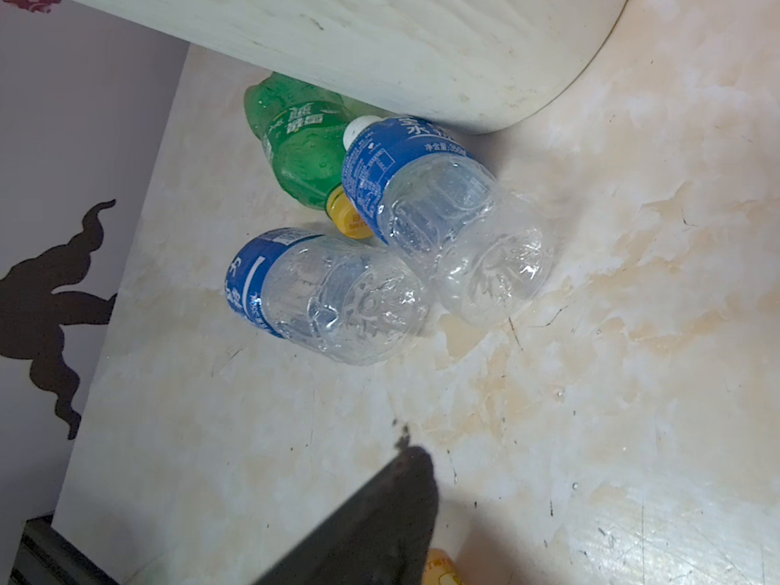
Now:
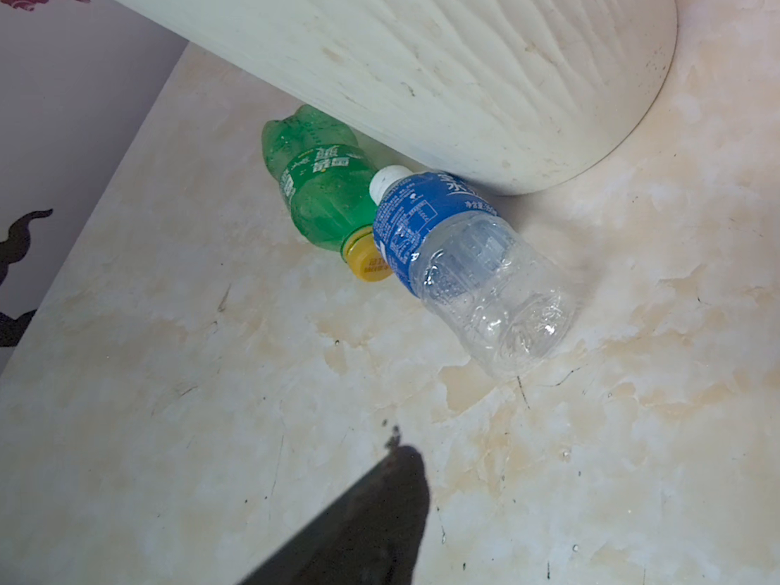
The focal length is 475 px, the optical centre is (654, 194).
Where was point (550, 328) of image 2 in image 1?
[531, 268]
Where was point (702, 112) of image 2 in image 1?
[679, 6]
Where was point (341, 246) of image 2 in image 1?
[324, 205]
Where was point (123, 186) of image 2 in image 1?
[164, 171]
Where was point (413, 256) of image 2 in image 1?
[378, 209]
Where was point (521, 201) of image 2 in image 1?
[498, 138]
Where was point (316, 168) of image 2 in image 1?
[289, 128]
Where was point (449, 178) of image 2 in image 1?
[412, 122]
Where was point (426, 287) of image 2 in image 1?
[393, 239]
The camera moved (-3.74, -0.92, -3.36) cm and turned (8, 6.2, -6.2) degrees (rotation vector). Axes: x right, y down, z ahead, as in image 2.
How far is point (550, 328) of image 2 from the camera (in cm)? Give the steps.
In image 1: (531, 268)
Lens distortion: small, but non-square pixels can throw off triangulation
Depth ≈ 27.1 cm
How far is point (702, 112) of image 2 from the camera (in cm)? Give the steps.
In image 1: (679, 6)
Lens distortion: small, but non-square pixels can throw off triangulation
Depth ≈ 30.4 cm
